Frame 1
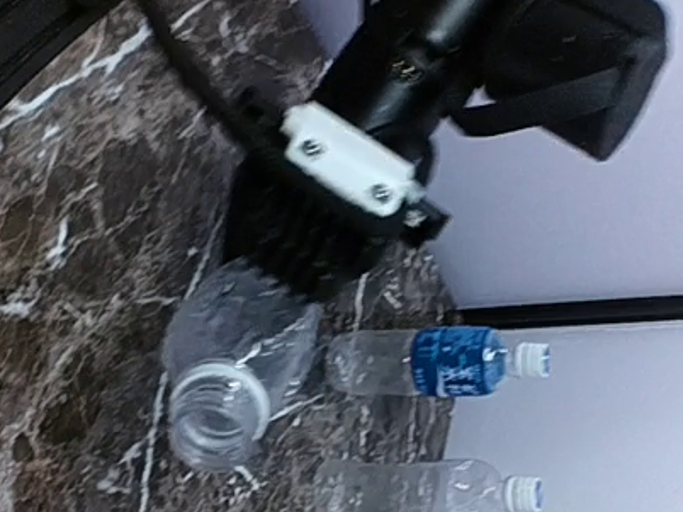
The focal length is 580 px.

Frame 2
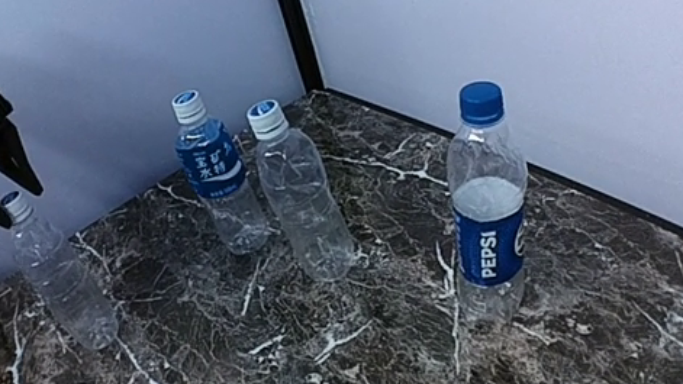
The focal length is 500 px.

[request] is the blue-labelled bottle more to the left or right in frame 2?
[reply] left
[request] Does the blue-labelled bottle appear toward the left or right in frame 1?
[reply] right
